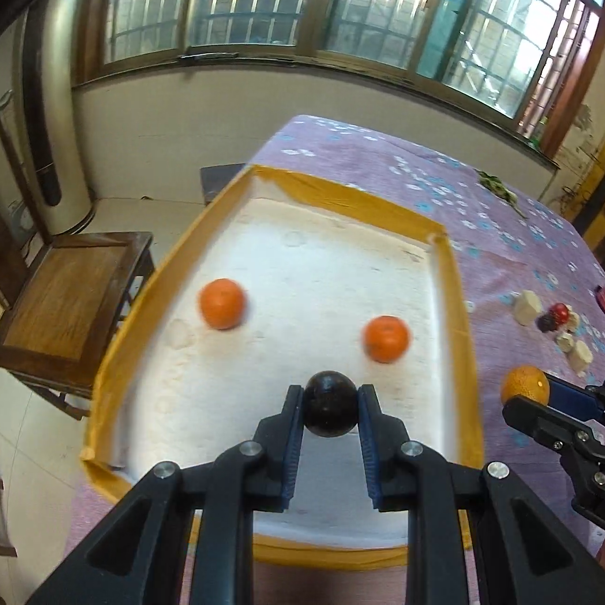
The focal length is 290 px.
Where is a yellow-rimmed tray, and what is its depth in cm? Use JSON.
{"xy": [460, 324], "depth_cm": 22.2}
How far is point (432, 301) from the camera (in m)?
0.28
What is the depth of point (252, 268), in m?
0.24
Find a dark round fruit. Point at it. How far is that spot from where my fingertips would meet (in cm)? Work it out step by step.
Where the fingertips would meet: pixel (328, 393), depth ≈ 13.1 cm
Dark round fruit: pixel (330, 404), depth ≈ 11.1 cm
Ahead = object depth - fingertip depth = 11.1 - 13.1 = -2.0 cm
Right of the fingertips ≈ 0.1 cm
Down from the fingertips ≈ -0.1 cm
Distance = √(ahead² + right² + down²) = √((-2.0)² + 0.1² + (-0.1)²) = 2.0 cm
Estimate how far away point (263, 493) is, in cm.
6.6
